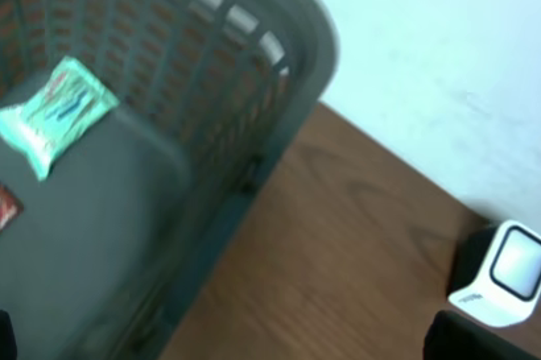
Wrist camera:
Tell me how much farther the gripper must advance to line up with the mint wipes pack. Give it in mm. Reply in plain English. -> The forward distance from the fingertips along the gripper's axis to the mint wipes pack is 347 mm.
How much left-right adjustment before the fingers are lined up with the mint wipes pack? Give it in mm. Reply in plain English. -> The side offset from the fingertips to the mint wipes pack works out to 175 mm left.
